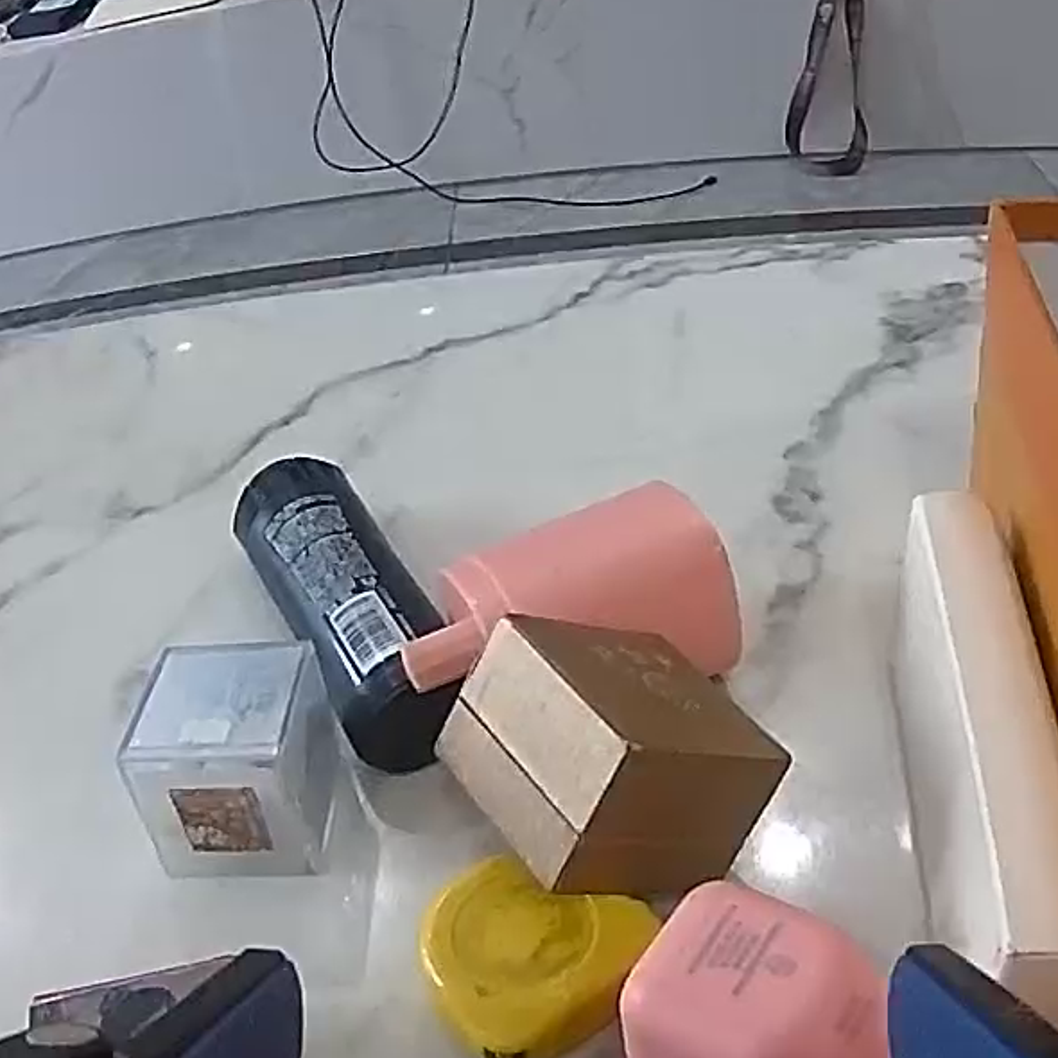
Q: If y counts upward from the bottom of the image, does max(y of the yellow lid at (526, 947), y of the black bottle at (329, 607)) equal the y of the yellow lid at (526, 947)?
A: no
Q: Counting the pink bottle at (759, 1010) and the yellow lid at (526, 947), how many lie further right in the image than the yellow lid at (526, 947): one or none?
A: one
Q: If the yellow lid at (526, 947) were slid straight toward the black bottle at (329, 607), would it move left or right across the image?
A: left
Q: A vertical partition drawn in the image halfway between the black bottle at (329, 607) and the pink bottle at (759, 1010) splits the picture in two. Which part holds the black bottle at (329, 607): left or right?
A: left
